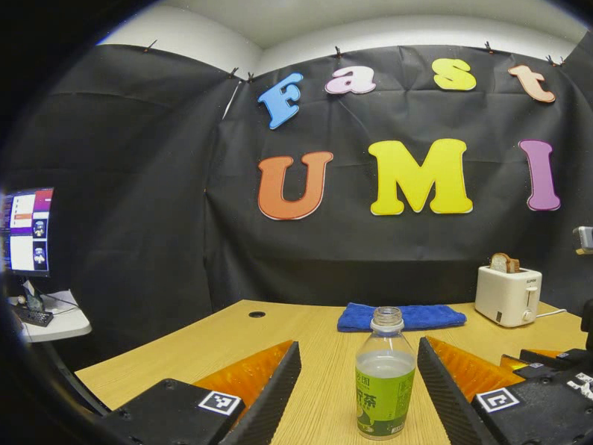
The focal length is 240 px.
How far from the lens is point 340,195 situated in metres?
0.729

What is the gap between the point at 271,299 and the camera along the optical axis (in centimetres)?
80.5

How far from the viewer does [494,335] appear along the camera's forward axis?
12.58 inches

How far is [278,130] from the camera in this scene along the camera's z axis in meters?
0.898

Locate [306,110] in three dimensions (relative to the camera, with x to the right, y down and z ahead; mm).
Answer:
(11, -513, 864)

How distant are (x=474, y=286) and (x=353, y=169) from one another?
57.5 centimetres

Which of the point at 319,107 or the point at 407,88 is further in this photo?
the point at 319,107

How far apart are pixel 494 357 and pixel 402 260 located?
408 millimetres

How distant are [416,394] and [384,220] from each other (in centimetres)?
53.7

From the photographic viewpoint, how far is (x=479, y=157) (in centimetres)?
55.7

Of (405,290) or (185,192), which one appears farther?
(185,192)

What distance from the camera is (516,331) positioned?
0.300 meters

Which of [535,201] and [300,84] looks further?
[300,84]

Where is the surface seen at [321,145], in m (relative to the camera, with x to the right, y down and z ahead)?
(0.074, -0.308, 0.797)

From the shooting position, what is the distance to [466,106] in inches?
23.16

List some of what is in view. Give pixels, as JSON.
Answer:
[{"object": "monitor", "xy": [27, 231]}, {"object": "water bottle", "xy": [384, 374]}]

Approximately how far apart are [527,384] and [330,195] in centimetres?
72.9

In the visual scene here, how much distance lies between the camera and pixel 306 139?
32.65 inches
